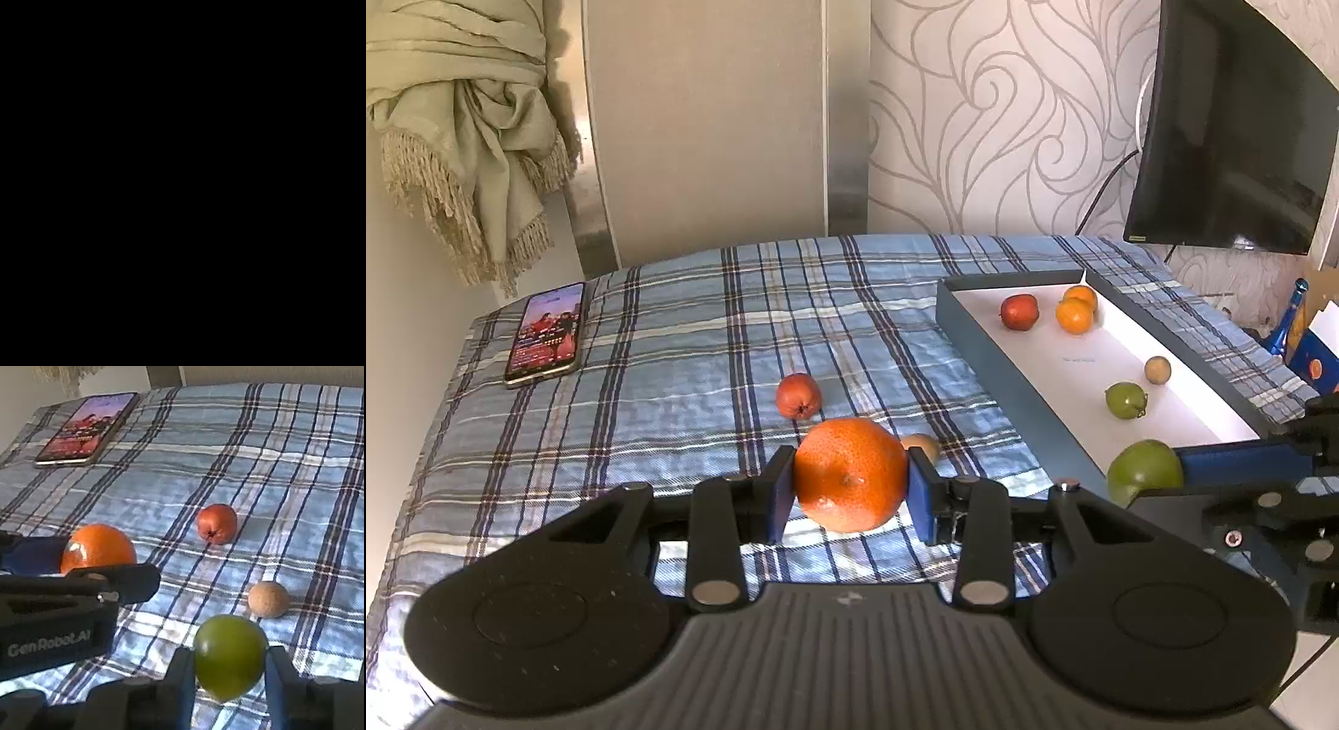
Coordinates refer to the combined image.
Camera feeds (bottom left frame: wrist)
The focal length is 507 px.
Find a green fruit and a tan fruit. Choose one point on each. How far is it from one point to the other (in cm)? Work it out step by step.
Green fruit: at (230, 666), depth ≈ 14.2 cm
Tan fruit: at (267, 600), depth ≈ 31.3 cm
Offset in the image plane ≈ 2.5 cm
Depth offset = 31.3 - 14.2 = 17.1 cm
Straight-line distance = √(offset in the image plane² + depth offset²) = √(2.5² + 17.1²) = 17.3 cm
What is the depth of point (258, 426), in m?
0.52
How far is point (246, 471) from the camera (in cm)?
46.4
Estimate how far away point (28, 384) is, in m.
0.68
